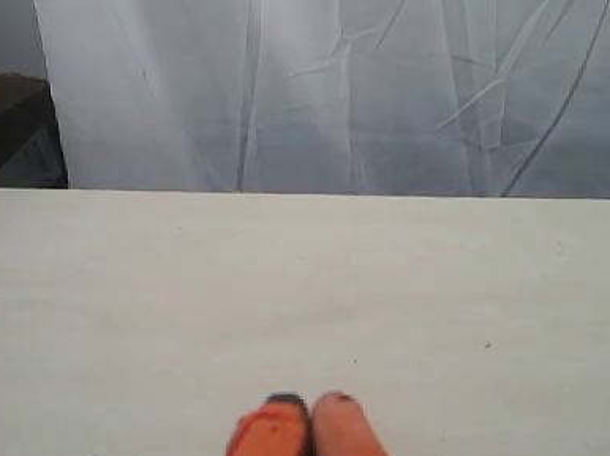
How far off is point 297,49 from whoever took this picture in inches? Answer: Estimated at 31.3in.
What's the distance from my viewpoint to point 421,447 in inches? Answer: The depth is 16.2in.
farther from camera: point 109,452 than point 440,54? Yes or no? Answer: no
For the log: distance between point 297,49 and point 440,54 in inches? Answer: The distance is about 5.7in.
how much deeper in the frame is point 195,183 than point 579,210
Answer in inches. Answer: 7.3in, approximately.
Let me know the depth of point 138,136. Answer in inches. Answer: I'd say 32.6in.
